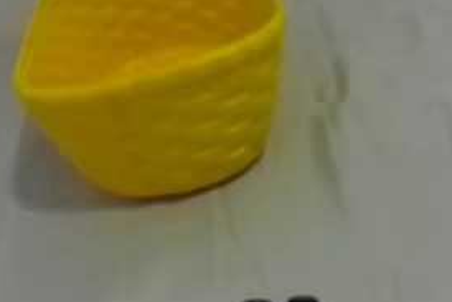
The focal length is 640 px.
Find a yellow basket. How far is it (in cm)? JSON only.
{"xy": [134, 32], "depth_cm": 57.4}
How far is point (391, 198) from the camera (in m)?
0.437
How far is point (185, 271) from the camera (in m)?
0.420
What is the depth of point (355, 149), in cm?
48.0
